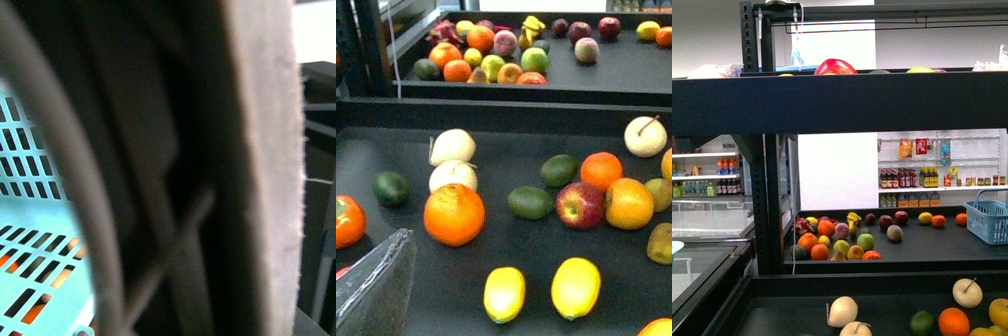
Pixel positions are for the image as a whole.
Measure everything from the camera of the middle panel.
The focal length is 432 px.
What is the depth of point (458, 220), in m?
0.66
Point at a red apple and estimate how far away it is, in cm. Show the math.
Location: (582, 205)
Edge pixels: (555, 205), (604, 205)
Size in pixels = 604 − 555 = 49 px
Actual size ≈ 8.1 cm
Distance = focal length × actual size ÷ size in pixels = 432 × 8.1 ÷ 49 = 71.4 cm
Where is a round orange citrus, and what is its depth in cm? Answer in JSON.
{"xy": [453, 215], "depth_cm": 66.2}
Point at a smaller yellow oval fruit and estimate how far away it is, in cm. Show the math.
Location: (506, 294)
Edge pixels: (504, 267), (504, 323)
Size in pixels = 323 − 267 = 56 px
Actual size ≈ 7.5 cm
Distance = focal length × actual size ÷ size in pixels = 432 × 7.5 ÷ 56 = 57.9 cm
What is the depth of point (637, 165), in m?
0.92
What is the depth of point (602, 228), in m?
0.73
